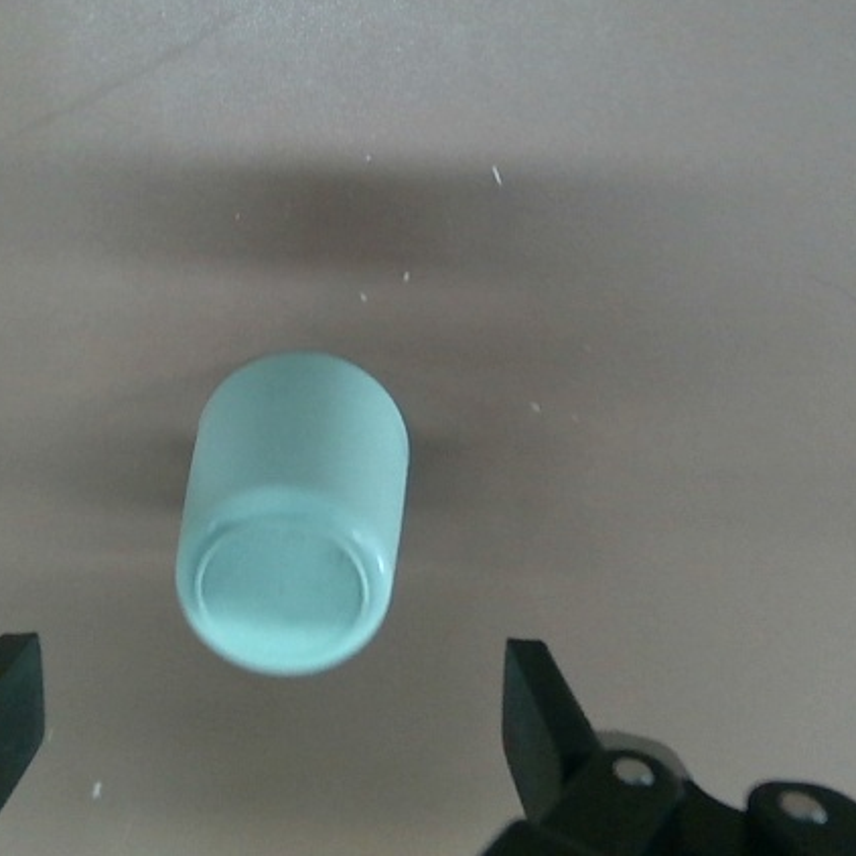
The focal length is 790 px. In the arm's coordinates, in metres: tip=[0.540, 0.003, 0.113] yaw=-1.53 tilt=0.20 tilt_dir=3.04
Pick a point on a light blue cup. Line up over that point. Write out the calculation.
Light blue cup: at (295, 502)
Where the gripper would land: (291, 577)
Gap right in the image ≈ 0.001 m
Gap up in the image ≈ 0.019 m
Image right, in the arm's axes = (cos(yaw), sin(yaw)) = (cos(-1.53), sin(-1.53)) = (0.041, -0.999)
Image up, in the arm's axes = (-sin(yaw), cos(yaw)) = (0.999, 0.041)
Move = gap right * image right + gap up * image up = 0.001 * (0.041, -0.999) + 0.019 * (0.999, 0.041) = (0.019, 0.000) m
New position = tip + move = (0.540, 0.003) + (0.019, 0.000) = (0.559, 0.003) m
Distance to move = sqrt(0.019^2 + 0.000^2) = 0.019 m
Lined up before the move (within 0.02 m)? 0.019 < 0.02, so yes
